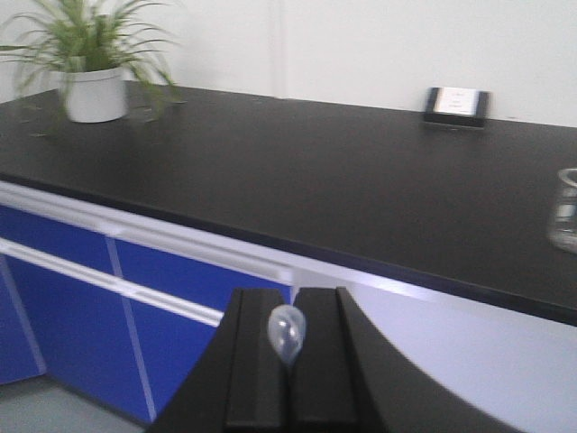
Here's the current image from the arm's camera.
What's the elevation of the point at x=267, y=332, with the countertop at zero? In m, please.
0.272 metres.
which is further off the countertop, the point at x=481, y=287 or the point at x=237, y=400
The point at x=237, y=400.
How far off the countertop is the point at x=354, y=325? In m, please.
0.272 metres.
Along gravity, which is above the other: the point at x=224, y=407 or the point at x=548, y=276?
The point at x=224, y=407.
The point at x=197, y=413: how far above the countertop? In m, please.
0.279 metres.
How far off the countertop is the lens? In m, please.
0.341 metres.
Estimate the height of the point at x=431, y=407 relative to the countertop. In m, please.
0.281 metres.
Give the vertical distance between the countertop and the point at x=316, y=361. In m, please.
0.271 metres.
